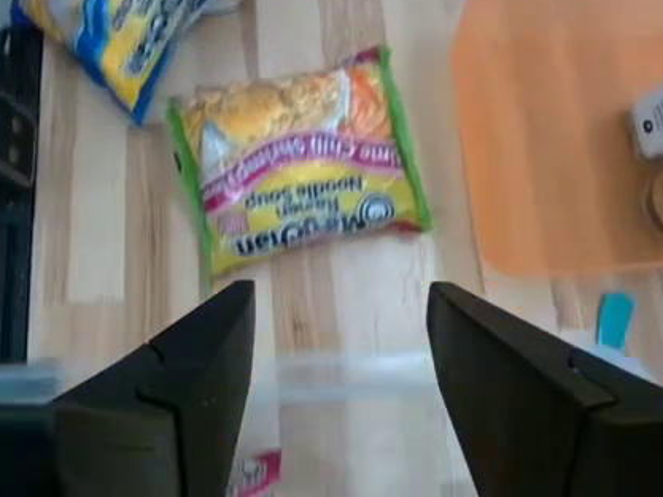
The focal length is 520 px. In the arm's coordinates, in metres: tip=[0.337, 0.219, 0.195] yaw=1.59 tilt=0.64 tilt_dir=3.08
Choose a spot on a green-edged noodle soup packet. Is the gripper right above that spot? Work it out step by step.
Green-edged noodle soup packet: pixel (299, 180)
Going straight down, the gripper lands at: (289, 339)
Offset right in the image ≈ 0.003 m
Offset up in the image ≈ 0.086 m
Image right, in the arm's axes = (cos(yaw), sin(yaw)) = (cos(1.59), sin(1.59)) = (-0.019, 1.000)
Image up, in the arm's axes = (-sin(yaw), cos(yaw)) = (-1.000, -0.019)
Move = offset right × image right + offset up × image up = 0.003 × (-0.019, 1.000) + 0.086 × (-1.000, -0.019) = (-0.086, 0.001) m
New position = tip + move = (0.337, 0.219) + (-0.086, 0.001) = (0.251, 0.220) m
Length of the move = √((-0.086)² + 0.001²) = 0.086 m
Lined up (within 0.02 m)? 0.086 ≥ 0.02, so no
